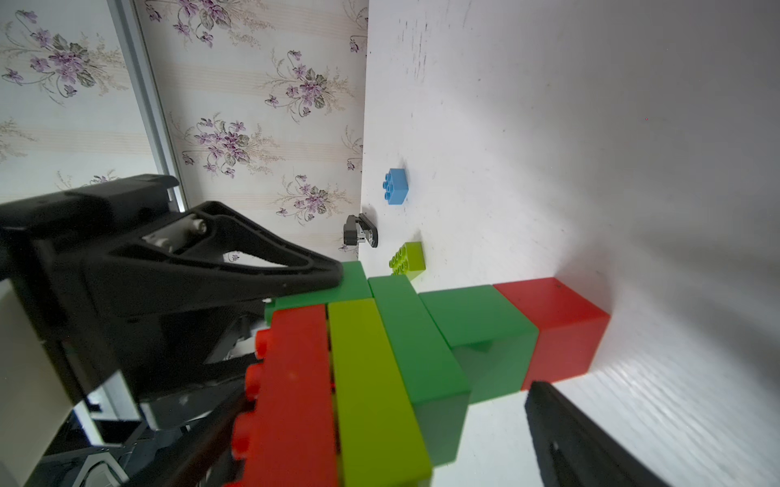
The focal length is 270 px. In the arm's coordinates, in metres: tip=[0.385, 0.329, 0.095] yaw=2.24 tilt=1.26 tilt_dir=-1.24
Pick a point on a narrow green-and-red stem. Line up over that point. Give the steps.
Narrow green-and-red stem: at (549, 329)
Where the gripper would land: (496, 373)
Error right in the image: about 0.007 m
Error up in the image: about 0.017 m
Image right, in the arm's axes = (cos(yaw), sin(yaw)) = (cos(2.24), sin(2.24)) = (-0.620, 0.784)
Image up, in the arm's axes = (-sin(yaw), cos(yaw)) = (-0.784, -0.620)
Move = error right * image right + error up * image up = 0.007 * (-0.620, 0.784) + 0.017 * (-0.784, -0.620) = (-0.018, -0.005) m
Target = tip + move = (0.385, 0.329) + (-0.018, -0.005) = (0.367, 0.324) m
Length of the move = sqrt((-0.018)^2 + (-0.005)^2) = 0.019 m
Lined up before moving (within 0.02 m)? 0.019 < 0.02, so yes
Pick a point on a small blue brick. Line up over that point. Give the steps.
Small blue brick: at (396, 186)
Where the gripper would land: (496, 373)
Error right in the image: about -0.234 m
Error up in the image: about 0.078 m
Image right, in the arm's axes = (cos(yaw), sin(yaw)) = (cos(2.24), sin(2.24)) = (-0.620, 0.784)
Image up, in the arm's axes = (-sin(yaw), cos(yaw)) = (-0.784, -0.620)
Move = error right * image right + error up * image up = -0.234 * (-0.620, 0.784) + 0.078 * (-0.784, -0.620) = (0.084, -0.232) m
Target = tip + move = (0.385, 0.329) + (0.084, -0.232) = (0.469, 0.097) m
Length of the move = sqrt(0.084^2 + (-0.232)^2) = 0.247 m
Lined up before moving (within 0.02 m)? 0.247 >= 0.02, so no
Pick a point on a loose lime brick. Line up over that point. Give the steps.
Loose lime brick: at (407, 257)
Where the gripper would land: (496, 373)
Error right in the image: about -0.191 m
Error up in the image: about 0.005 m
Image right, in the arm's axes = (cos(yaw), sin(yaw)) = (cos(2.24), sin(2.24)) = (-0.620, 0.784)
Image up, in the arm's axes = (-sin(yaw), cos(yaw)) = (-0.784, -0.620)
Move = error right * image right + error up * image up = -0.191 * (-0.620, 0.784) + 0.005 * (-0.784, -0.620) = (0.114, -0.153) m
Target = tip + move = (0.385, 0.329) + (0.114, -0.153) = (0.499, 0.176) m
Length of the move = sqrt(0.114^2 + (-0.153)^2) = 0.191 m
Lined up before moving (within 0.02 m)? 0.191 >= 0.02, so no
